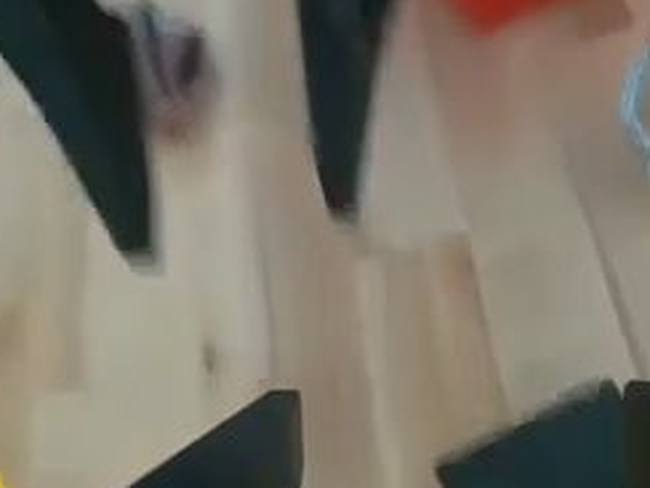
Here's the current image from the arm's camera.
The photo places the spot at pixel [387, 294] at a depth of 12.4 in.
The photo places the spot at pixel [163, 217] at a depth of 14.3 in.
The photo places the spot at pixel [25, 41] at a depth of 7.7 in.
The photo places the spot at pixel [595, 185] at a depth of 12.5 in.
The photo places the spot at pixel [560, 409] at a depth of 10.2 in.
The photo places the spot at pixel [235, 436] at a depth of 3.5 in.
